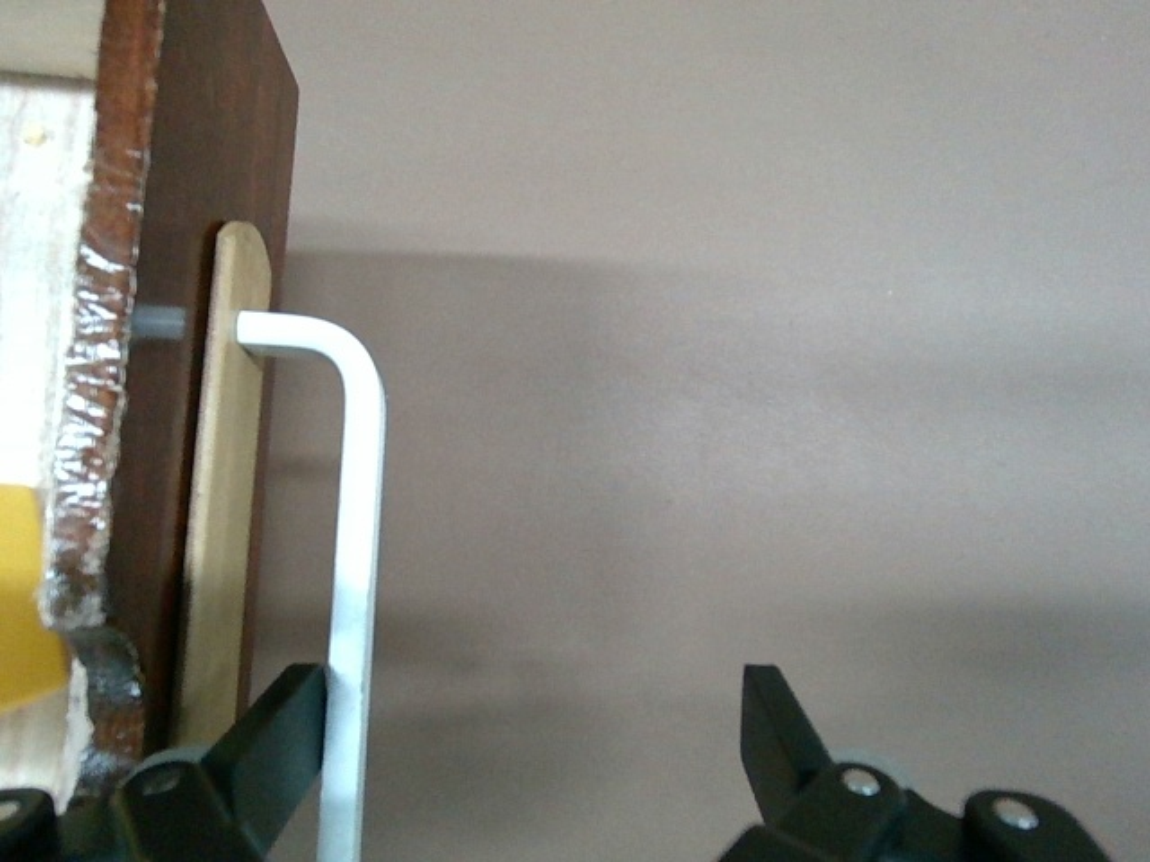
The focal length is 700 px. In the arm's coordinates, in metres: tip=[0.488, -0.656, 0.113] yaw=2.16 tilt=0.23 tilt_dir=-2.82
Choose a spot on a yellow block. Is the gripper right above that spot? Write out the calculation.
Yellow block: at (33, 656)
Where the gripper would land: (538, 630)
Offset right in the picture ≈ -0.115 m
Offset up in the picture ≈ 0.013 m, after correcting for the viewing angle (in raw pixels, the point is below the landing spot)
Picture right, in the arm's axes = (cos(yaw), sin(yaw)) = (cos(2.16), sin(2.16)) = (-0.556, 0.831)
Picture up, in the arm's axes = (-sin(yaw), cos(yaw)) = (-0.831, -0.556)
Move = offset right × picture right + offset up × picture up = -0.115 × (-0.556, 0.831) + 0.013 × (-0.831, -0.556) = (0.053, -0.103) m
Target = tip + move = (0.488, -0.656) + (0.053, -0.103) = (0.541, -0.759) m
Distance to move = √(0.053² + (-0.103)²) = 0.116 m
Lined up (within 0.02 m)? 0.116 ≥ 0.02, so no
